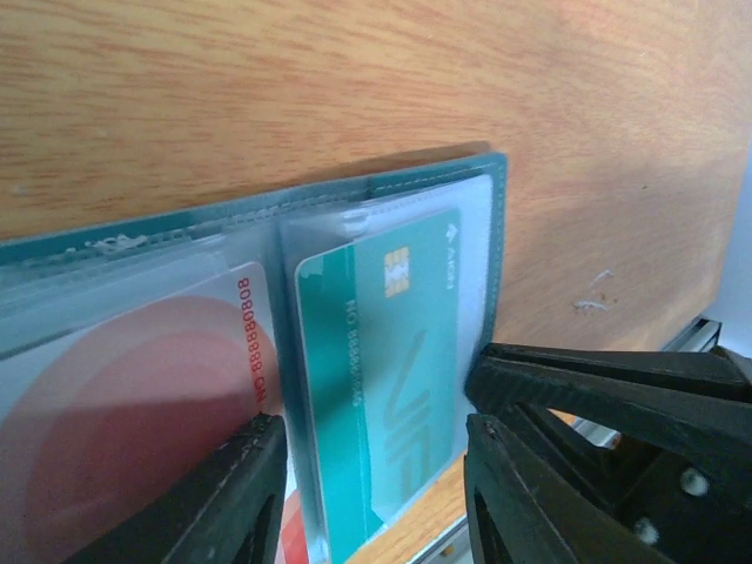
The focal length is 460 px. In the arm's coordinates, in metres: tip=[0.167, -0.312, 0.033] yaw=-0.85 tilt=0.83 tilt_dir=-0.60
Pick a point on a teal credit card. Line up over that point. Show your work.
Teal credit card: pixel (377, 296)
Spot straight below the gripper: (328, 413)
Offset right in the picture ≈ 0.015 m
Offset up in the picture ≈ 0.025 m
Picture right, in the arm's axes = (cos(yaw), sin(yaw)) = (cos(-0.85), sin(-0.85)) = (0.660, -0.751)
Picture up, in the arm's axes = (-sin(yaw), cos(yaw)) = (0.751, 0.660)
Move = offset right × picture right + offset up × picture up = 0.015 × (0.660, -0.751) + 0.025 × (0.751, 0.660) = (0.029, 0.005) m
Goal = tip + move = (0.167, -0.312) + (0.029, 0.005) = (0.196, -0.307) m
Length of the move = √(0.029² + 0.005²) = 0.029 m
Already lined up (within 0.02 m)? 0.029 ≥ 0.02, so no
